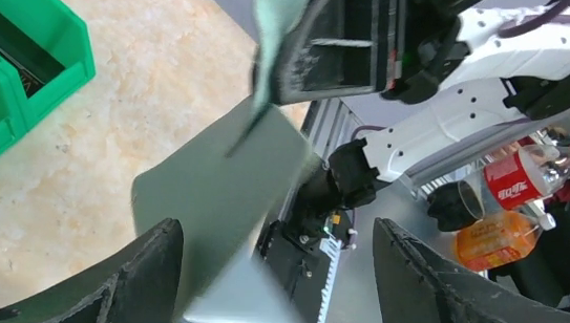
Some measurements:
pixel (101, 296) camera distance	3 inches.
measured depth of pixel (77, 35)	19 inches.
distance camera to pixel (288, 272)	25 inches.
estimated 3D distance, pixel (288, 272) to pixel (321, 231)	4 inches.
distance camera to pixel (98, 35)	24 inches.
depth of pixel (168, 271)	5 inches.
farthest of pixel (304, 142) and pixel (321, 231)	Pixel (321, 231).
